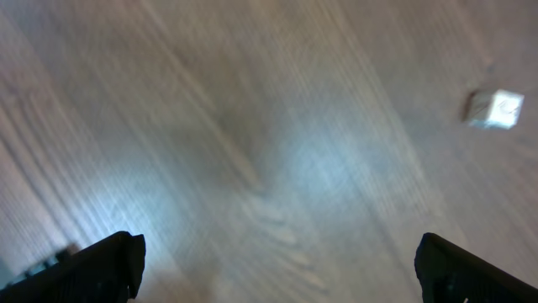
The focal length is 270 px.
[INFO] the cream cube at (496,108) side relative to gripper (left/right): Right
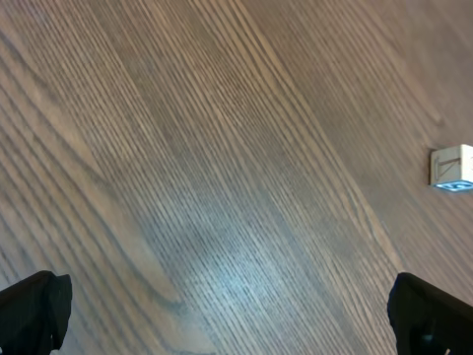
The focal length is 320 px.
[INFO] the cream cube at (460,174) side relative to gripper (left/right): Right
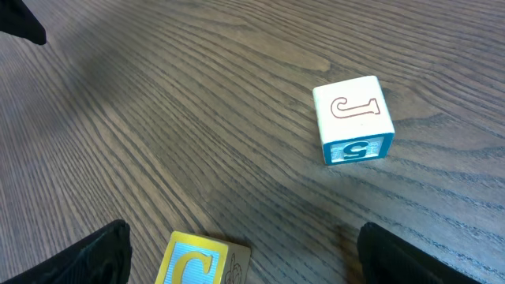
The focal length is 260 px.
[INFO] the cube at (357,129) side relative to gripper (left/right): Right
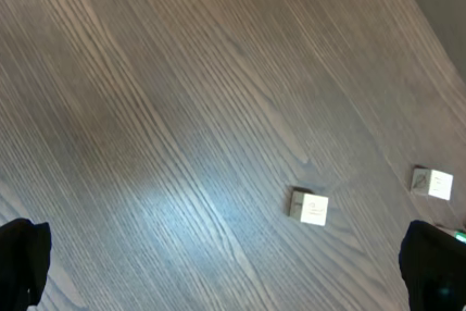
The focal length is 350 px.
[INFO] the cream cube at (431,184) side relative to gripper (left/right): Right
